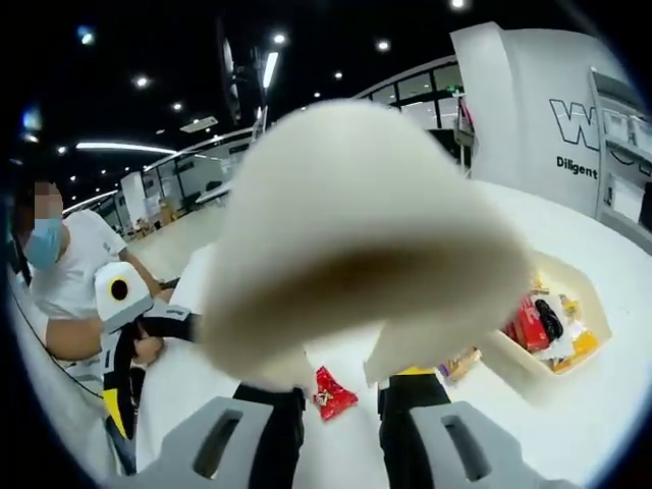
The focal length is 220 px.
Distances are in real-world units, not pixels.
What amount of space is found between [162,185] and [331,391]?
6335 mm

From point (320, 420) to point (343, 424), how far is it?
0.019 m

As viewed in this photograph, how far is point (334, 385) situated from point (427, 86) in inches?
162.73

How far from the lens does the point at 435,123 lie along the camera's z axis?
9.293 feet

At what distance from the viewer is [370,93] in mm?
3876

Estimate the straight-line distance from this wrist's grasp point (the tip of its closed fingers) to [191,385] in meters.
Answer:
0.187

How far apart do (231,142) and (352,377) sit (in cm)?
592.4

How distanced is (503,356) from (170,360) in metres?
0.366

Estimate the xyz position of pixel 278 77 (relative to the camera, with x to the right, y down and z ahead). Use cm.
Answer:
(-113.1, -342.5, 299.9)

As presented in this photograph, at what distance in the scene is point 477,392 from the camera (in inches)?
4.80

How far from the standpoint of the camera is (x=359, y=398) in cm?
14.5

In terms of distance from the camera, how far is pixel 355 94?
421.9 centimetres

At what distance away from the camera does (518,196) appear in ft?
1.928

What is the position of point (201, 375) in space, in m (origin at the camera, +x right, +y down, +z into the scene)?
(-0.145, 0.129, 0.169)

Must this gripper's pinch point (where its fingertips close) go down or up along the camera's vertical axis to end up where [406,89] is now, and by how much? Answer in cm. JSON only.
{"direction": "up", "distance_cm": 315.2}

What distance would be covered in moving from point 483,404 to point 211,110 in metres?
5.442

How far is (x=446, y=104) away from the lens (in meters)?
2.457

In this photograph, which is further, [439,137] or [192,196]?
[192,196]

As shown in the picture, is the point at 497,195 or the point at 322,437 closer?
the point at 322,437

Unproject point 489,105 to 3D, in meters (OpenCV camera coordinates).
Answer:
(1.619, -1.589, 1.425)

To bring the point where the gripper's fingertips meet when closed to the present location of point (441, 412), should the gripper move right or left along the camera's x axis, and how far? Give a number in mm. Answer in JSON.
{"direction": "right", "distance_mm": 22}

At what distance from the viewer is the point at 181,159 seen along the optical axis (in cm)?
408.8

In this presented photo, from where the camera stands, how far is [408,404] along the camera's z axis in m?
0.058

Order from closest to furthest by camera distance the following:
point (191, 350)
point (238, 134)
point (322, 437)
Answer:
point (322, 437), point (191, 350), point (238, 134)

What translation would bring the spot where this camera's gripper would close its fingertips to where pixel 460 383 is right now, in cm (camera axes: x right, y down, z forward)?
(9.3, 5.3, 0.8)

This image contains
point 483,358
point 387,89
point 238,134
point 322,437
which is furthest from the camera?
point 238,134
